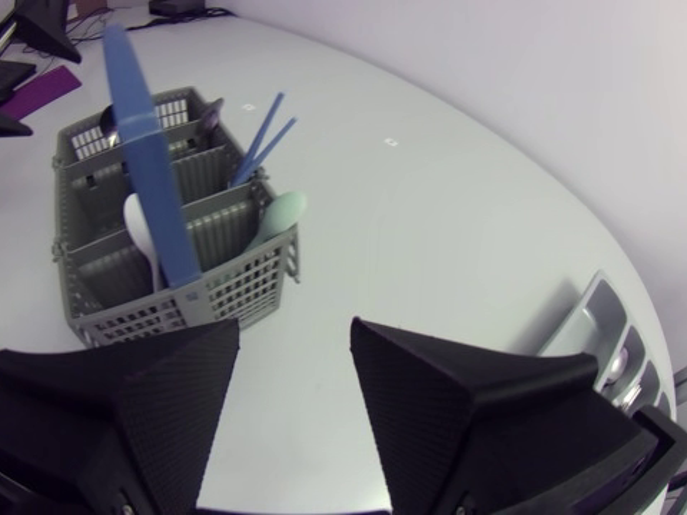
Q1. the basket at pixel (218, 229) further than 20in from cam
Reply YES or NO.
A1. NO

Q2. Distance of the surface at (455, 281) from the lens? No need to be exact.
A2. Close to 35cm.

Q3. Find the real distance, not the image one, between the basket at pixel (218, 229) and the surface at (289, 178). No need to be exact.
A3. Close to 19cm.

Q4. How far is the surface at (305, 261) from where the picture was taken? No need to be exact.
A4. 33cm or so.

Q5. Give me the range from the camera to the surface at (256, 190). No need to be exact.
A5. Somewhere near 22cm.

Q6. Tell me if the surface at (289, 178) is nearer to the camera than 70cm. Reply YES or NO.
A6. YES

